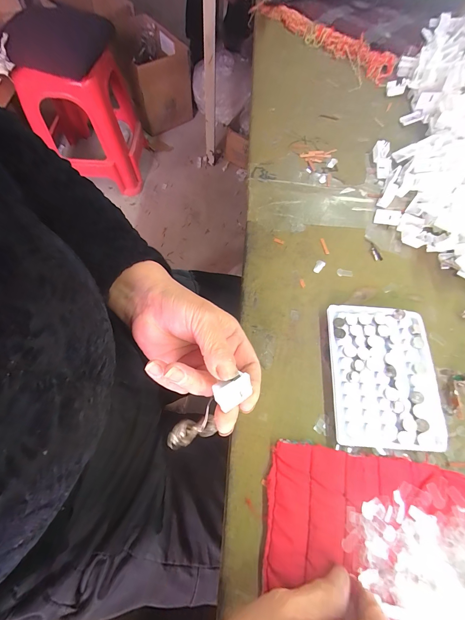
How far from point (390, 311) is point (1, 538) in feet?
1.084

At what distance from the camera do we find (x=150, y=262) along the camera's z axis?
258 millimetres

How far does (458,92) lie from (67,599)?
785mm

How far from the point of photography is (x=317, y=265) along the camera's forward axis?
30.8 cm

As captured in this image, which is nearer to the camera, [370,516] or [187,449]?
[370,516]

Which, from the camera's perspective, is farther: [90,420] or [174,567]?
[174,567]

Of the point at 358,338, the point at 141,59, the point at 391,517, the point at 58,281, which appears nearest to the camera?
the point at 58,281

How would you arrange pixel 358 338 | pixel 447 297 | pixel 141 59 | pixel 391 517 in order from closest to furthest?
pixel 391 517 < pixel 358 338 < pixel 447 297 < pixel 141 59

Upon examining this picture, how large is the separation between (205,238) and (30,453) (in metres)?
1.175

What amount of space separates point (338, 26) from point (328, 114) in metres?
0.252

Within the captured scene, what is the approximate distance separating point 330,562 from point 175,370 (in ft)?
0.610

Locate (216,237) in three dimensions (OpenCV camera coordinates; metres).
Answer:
(-0.072, -0.327, 1.254)

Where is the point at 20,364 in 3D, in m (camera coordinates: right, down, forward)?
(-0.112, 0.029, 0.147)

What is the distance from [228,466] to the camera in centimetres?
23.2

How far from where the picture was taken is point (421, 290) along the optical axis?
30.5 centimetres

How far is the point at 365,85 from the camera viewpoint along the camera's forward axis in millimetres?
454

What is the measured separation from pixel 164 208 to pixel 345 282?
1.168 metres

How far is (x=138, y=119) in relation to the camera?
1279 millimetres

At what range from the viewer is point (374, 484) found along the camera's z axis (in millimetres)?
221

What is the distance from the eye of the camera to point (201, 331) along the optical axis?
0.205 m

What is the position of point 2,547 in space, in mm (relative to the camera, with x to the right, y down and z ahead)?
(-113, 117, 134)

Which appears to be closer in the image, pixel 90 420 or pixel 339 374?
pixel 90 420

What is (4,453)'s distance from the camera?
0.132m
